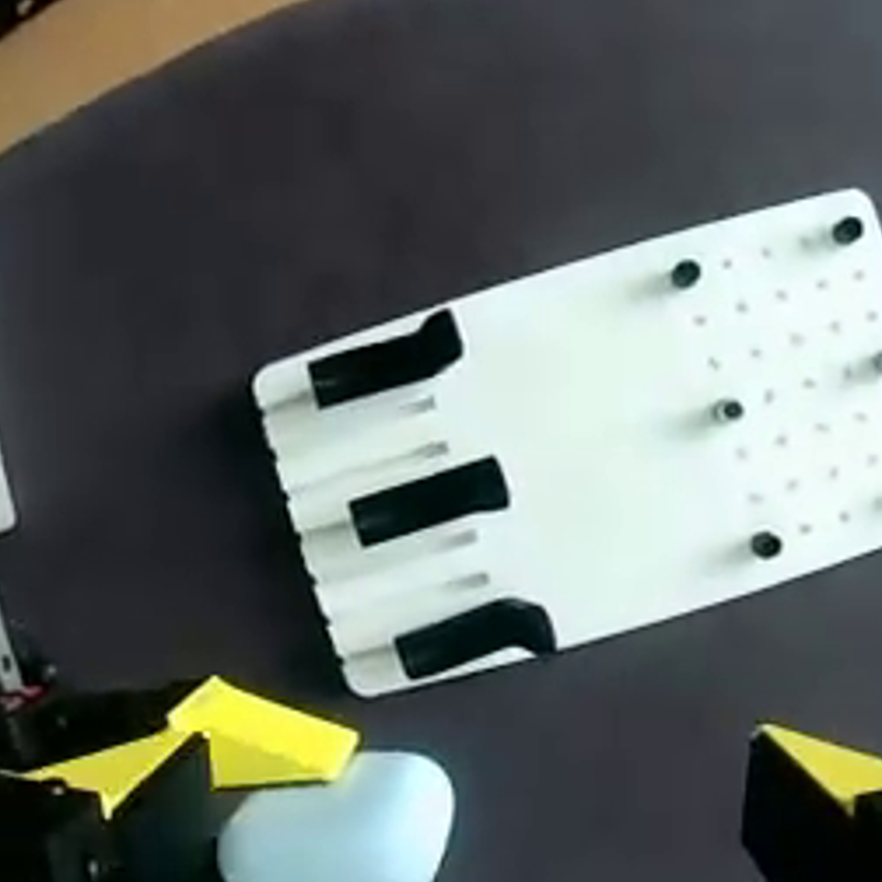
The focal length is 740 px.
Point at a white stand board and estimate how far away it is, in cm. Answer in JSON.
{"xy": [698, 404], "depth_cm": 30.9}
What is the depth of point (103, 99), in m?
0.33
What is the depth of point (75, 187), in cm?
33.7
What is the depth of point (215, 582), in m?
0.34
